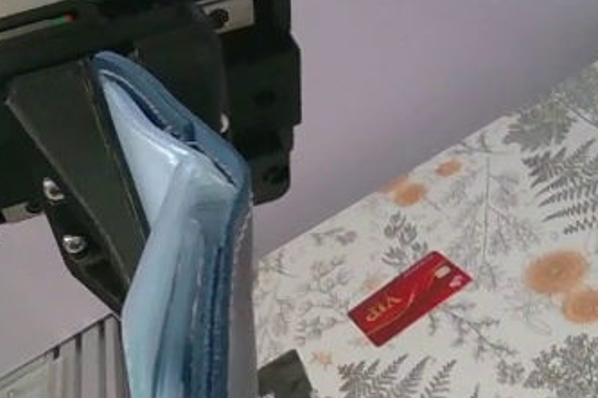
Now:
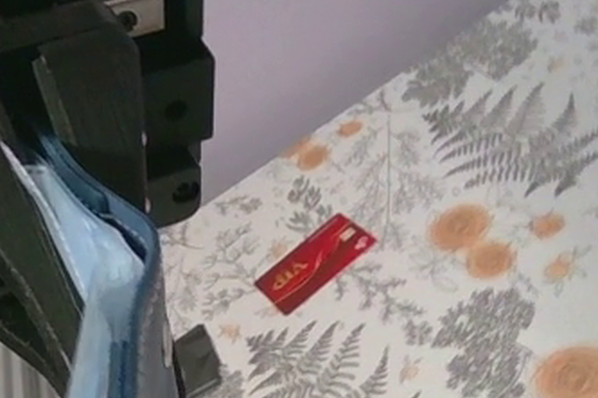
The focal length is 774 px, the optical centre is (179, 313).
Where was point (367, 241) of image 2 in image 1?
[462, 279]
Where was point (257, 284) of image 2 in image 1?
[350, 314]
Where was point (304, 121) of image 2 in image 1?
[404, 160]
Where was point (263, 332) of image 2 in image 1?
[354, 361]
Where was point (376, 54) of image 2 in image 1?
[478, 96]
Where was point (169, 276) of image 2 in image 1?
[263, 302]
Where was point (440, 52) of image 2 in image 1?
[544, 98]
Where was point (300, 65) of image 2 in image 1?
[402, 104]
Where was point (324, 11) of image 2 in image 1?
[429, 54]
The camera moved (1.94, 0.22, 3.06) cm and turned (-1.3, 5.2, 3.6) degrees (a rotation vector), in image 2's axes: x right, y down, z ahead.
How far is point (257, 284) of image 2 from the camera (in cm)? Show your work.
In image 1: (350, 314)
Lens distortion: small
With the camera's turn undone = (350, 314) rotated by (1.3, -5.2, -3.6) degrees = (277, 288)
Shift in x = 277 − 257 = 20 px
Pixels from centre = 277 − 179 = 98 px
Depth = (focal length × move right − pixels from centre × move ahead) ÷ shift = (774 × 1.94 − 98 × 3.06) ÷ 20 = (1501.56 − 299.88) ÷ 20 = 1201.68 ÷ 20 = 60.1 cm
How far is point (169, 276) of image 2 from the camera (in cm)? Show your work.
In image 1: (263, 302)
Lens distortion: small
With the camera's turn undone = (263, 302) rotated by (1.3, -5.2, -3.6) degrees = (191, 282)
Shift in x = 191 − 169 = 22 px
Pixels from centre = 191 − 179 = 12 px
Depth = (focal length × move right − pixels from centre × move ahead) ÷ shift = (774 × 1.94 − 12 × 3.06) ÷ 22 = (1501.56 − 36.72) ÷ 22 = 1464.84 ÷ 22 = 66.6 cm
